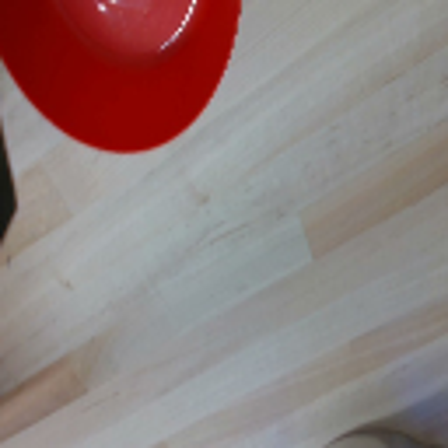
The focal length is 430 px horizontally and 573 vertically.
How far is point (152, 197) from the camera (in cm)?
28.0
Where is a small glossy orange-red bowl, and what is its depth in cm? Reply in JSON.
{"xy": [113, 75], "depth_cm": 23.5}
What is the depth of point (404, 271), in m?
0.312
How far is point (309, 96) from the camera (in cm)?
25.6
